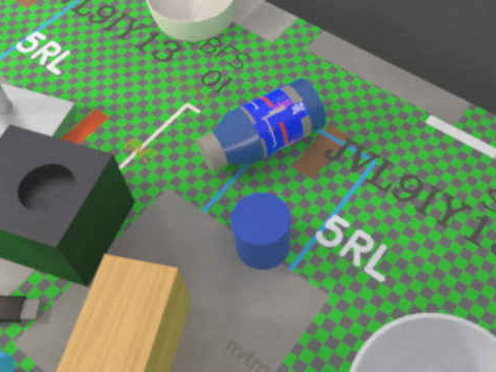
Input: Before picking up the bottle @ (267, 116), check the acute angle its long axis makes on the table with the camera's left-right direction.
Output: 30 deg
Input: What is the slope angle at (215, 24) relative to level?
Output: 82 deg
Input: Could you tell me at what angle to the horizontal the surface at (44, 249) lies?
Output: 90 deg
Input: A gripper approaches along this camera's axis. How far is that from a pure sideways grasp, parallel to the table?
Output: 57 deg
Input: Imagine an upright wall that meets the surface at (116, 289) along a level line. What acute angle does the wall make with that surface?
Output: 90 deg
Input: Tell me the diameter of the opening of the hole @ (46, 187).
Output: 0.04 metres
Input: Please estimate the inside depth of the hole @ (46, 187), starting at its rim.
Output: 0.01 metres
